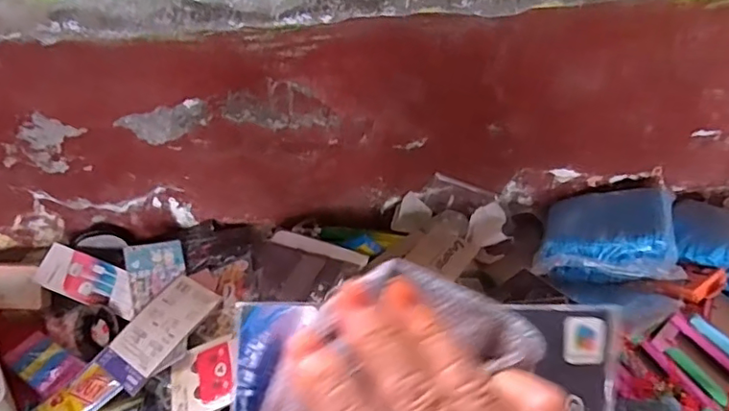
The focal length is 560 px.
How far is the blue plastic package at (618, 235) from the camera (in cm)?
99.9
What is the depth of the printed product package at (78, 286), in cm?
99.2
